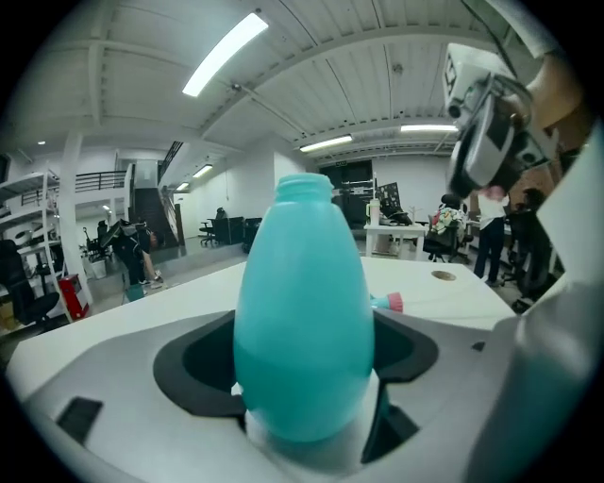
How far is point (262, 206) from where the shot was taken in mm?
3381

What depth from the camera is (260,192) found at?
3.342 metres

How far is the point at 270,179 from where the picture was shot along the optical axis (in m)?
3.151
